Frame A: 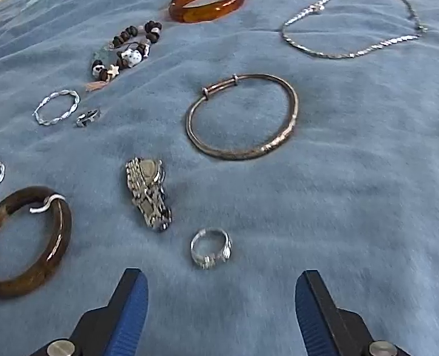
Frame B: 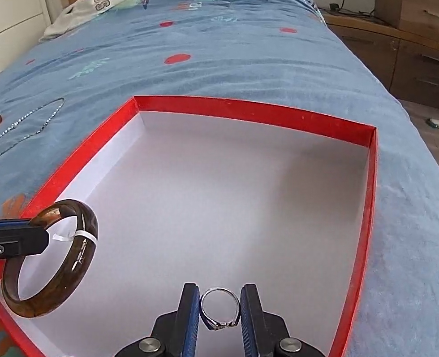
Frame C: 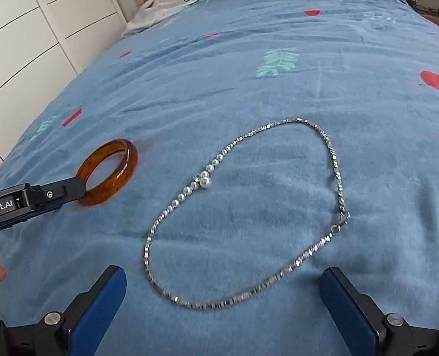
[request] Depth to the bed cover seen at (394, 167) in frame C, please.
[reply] ~128mm
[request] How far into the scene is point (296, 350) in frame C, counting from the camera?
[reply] ~80mm
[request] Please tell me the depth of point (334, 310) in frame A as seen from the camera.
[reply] ~90mm
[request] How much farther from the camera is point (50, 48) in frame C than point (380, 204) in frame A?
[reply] 827mm
